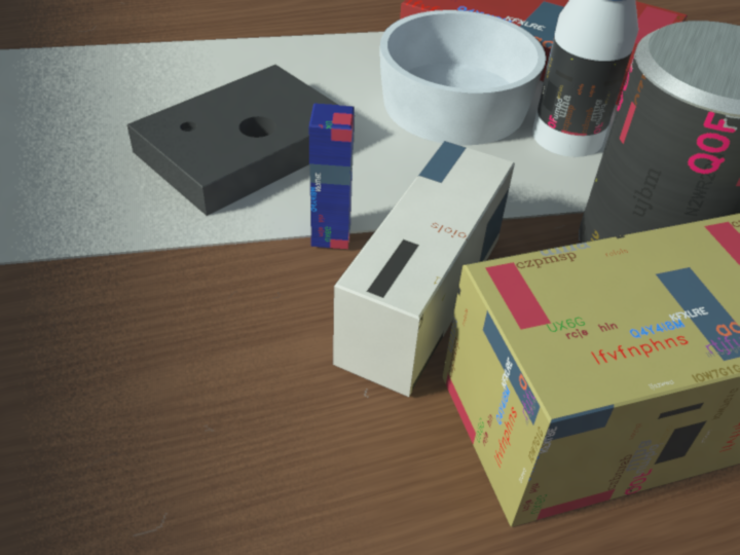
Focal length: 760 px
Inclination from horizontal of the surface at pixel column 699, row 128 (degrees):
90 degrees
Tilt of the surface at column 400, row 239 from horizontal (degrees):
0 degrees
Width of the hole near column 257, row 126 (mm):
21mm
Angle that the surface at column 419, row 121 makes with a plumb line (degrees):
9 degrees
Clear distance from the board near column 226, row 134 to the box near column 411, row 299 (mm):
79mm
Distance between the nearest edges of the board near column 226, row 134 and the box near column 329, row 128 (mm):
41mm
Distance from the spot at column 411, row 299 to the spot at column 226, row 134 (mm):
180mm
